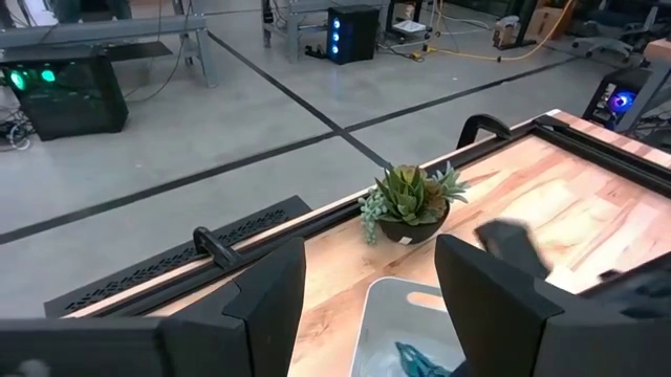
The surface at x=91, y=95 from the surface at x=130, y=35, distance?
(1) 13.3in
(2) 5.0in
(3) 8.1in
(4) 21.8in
4
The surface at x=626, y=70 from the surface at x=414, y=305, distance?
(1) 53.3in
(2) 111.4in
2
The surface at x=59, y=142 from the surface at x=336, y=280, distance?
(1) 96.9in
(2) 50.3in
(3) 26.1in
1
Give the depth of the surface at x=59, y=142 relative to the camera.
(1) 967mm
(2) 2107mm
2
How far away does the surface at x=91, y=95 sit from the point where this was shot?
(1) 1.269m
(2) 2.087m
2
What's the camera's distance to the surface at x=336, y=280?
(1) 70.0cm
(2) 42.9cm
2
